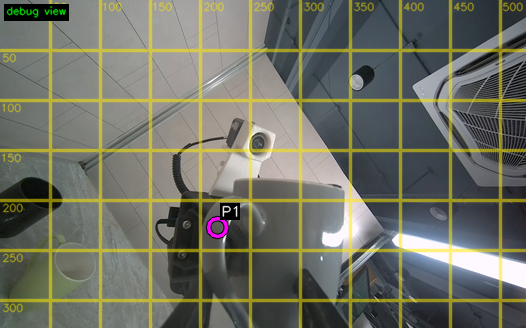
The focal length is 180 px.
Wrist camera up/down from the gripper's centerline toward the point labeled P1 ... up
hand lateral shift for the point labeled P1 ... left 1.6 cm
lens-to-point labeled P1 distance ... 8.3 cm
